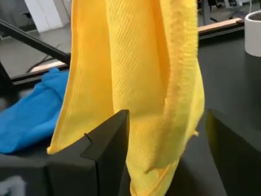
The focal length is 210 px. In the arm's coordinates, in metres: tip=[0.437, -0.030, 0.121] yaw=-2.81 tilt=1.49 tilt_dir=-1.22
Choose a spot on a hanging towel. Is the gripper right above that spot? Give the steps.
Hanging towel: at (134, 50)
Where the gripper would land: (166, 117)
Offset right in the picture ~ -0.011 m
Offset up in the picture ~ 0.025 m
Picture right, in the arm's axes = (cos(yaw), sin(yaw)) = (cos(-2.81), sin(-2.81)) = (-0.946, -0.326)
Picture up, in the arm's axes = (-sin(yaw), cos(yaw)) = (0.326, -0.946)
Move = offset right * picture right + offset up * picture up = -0.011 * (-0.946, -0.326) + 0.025 * (0.326, -0.946) = (0.019, -0.020) m
Goal = tip + move = (0.437, -0.030) + (0.019, -0.020) = (0.456, -0.050) m
Distance to move = sqrt(0.019**2 + (-0.020)**2) = 0.028 m
Lined up (within 0.02 m)? 0.028 >= 0.02, so no
